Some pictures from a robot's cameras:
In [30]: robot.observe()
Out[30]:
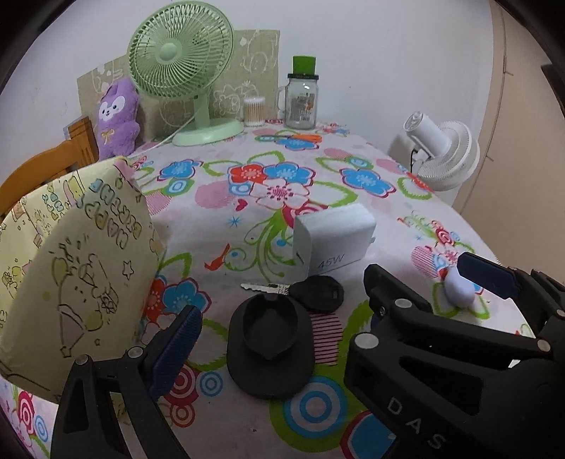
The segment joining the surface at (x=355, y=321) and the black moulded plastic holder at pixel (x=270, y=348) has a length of 62 mm.
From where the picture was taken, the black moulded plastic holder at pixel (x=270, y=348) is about 119 mm away.
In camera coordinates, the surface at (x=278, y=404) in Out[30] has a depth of 100 mm.
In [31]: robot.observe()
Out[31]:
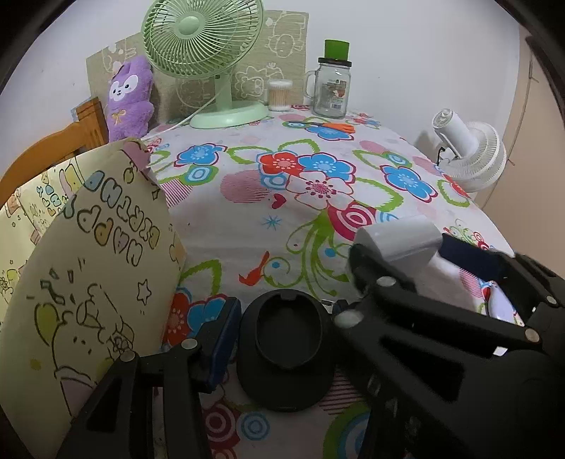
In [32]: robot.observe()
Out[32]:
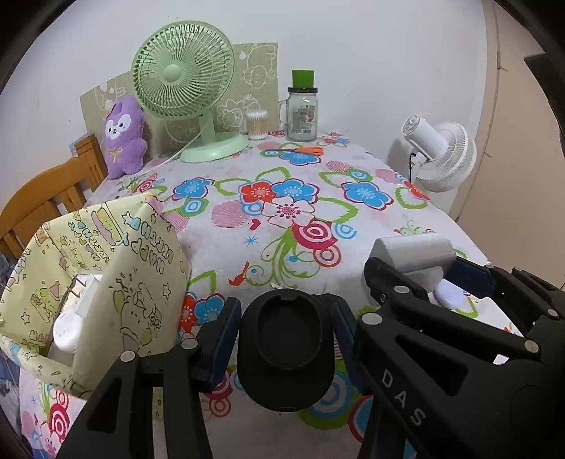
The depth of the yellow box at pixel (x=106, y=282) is 85 mm.
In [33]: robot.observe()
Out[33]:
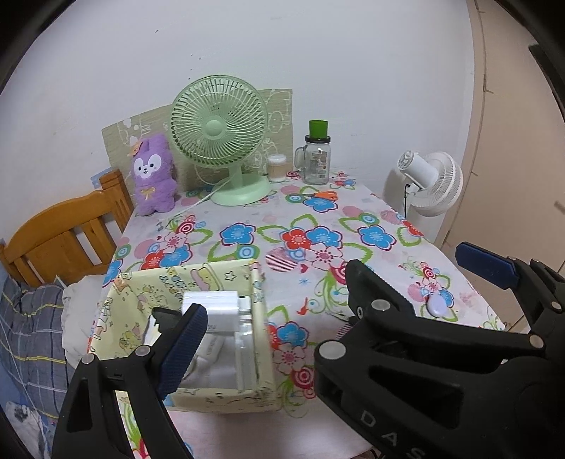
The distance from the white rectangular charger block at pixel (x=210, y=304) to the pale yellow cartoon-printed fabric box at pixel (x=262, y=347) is 66 mm.
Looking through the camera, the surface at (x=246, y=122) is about 381 mm away.
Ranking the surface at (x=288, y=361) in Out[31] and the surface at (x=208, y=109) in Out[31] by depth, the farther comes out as the surface at (x=208, y=109) in Out[31].
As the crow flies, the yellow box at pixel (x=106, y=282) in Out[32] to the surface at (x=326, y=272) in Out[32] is 184 mm.
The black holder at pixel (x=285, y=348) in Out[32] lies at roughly 101 mm from the camera.
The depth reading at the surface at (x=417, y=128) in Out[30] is 495 mm.
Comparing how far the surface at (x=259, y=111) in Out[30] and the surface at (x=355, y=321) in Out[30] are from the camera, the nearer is the surface at (x=355, y=321) in Out[30].
